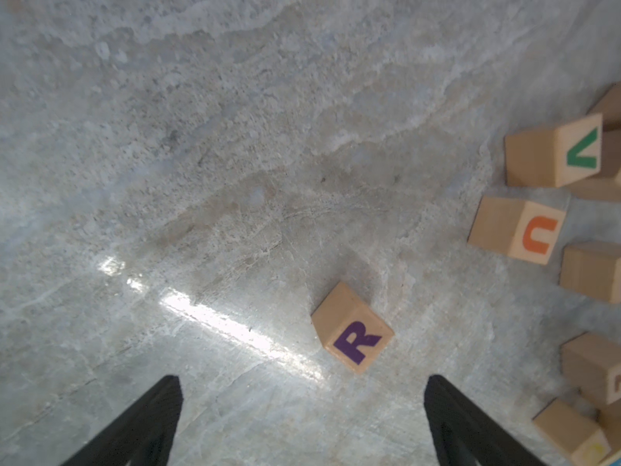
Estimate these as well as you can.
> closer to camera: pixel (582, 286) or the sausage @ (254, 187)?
Not in frame.
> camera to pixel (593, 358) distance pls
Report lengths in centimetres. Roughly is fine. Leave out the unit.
20
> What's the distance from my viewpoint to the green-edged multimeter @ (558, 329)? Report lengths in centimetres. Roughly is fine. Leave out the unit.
Green-edged multimeter not found.
